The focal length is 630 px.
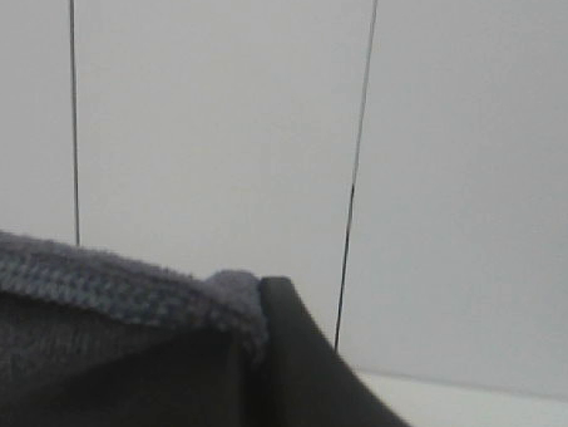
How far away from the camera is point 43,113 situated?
2.711 ft

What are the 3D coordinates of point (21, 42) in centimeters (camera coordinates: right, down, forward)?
(-34.1, -22.2, 78.9)

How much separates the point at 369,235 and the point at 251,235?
0.158 m

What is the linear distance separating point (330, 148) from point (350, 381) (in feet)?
2.369

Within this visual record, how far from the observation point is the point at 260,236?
2.817 ft

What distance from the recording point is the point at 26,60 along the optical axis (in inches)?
31.44

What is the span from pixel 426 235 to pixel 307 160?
183 mm

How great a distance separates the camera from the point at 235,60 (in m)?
0.768

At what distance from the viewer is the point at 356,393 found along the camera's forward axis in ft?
0.268

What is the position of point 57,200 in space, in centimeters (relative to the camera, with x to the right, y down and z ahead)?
(-32.1, -1.8, 87.6)

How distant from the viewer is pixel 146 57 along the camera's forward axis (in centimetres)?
78.0

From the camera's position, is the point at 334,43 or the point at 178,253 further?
the point at 178,253

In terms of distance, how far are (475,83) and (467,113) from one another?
0.037 meters

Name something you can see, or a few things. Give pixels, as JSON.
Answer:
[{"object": "towel", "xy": [39, 358]}]

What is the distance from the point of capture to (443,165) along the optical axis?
0.790m

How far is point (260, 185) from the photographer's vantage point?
829 millimetres

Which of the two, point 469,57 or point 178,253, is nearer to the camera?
point 469,57
